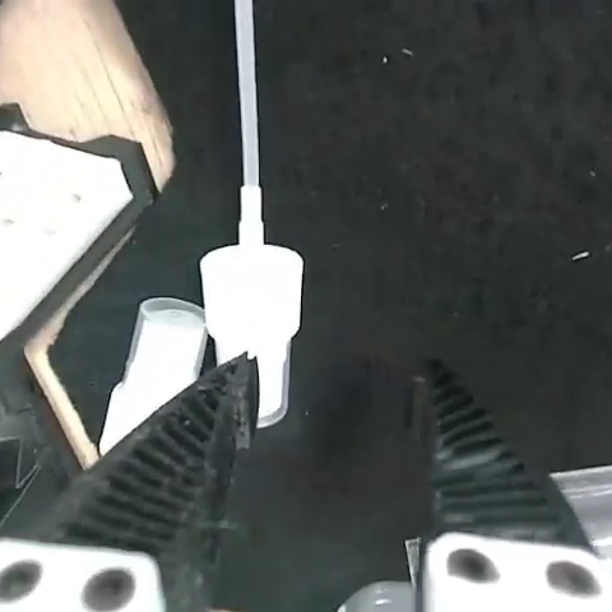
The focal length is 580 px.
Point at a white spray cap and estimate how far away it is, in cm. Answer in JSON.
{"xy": [251, 283], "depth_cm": 13.4}
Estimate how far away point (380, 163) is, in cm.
13.4
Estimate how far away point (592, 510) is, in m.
0.168
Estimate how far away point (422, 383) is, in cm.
12.2
